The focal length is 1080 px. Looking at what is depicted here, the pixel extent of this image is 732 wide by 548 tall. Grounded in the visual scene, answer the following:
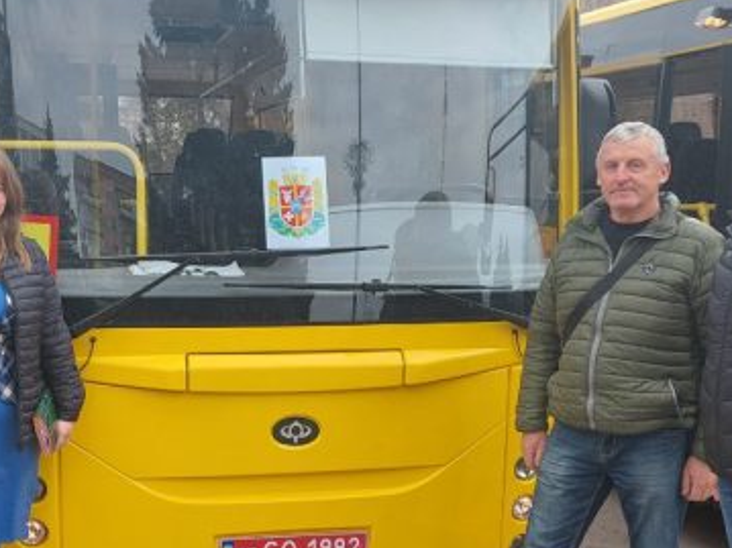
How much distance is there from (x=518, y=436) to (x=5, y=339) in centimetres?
186

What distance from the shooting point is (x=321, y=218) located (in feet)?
12.6

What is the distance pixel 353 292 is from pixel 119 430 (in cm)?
94

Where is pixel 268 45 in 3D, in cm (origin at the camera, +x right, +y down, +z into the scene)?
(-35, -80, 382)

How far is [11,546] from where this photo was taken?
3.70m

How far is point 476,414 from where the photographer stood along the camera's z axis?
395 cm

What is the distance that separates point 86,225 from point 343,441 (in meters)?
1.17

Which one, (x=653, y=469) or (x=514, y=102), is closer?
(x=653, y=469)

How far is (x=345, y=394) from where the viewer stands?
3.78 meters

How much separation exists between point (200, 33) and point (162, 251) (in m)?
0.77

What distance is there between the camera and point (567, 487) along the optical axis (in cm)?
344

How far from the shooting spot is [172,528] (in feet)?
12.2

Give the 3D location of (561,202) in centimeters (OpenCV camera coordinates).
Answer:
(73, -27, 414)

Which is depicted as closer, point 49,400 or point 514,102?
point 49,400

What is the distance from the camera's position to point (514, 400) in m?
4.00

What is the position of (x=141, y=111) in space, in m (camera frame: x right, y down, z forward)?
(-0.77, -0.56, 3.72)

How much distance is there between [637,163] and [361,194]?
40.7 inches

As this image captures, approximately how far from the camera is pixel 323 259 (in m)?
3.82

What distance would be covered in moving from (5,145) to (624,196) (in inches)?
80.2

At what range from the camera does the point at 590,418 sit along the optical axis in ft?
10.7

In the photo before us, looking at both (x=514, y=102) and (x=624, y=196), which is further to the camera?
(x=514, y=102)
